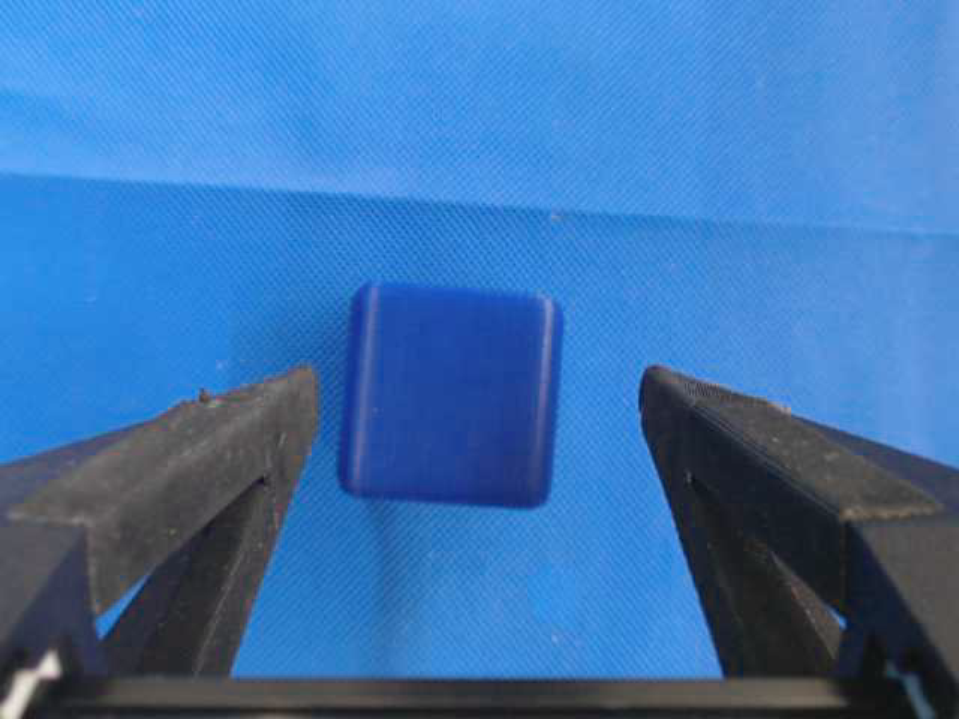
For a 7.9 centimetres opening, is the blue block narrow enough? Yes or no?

yes

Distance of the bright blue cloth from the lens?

22.7 centimetres

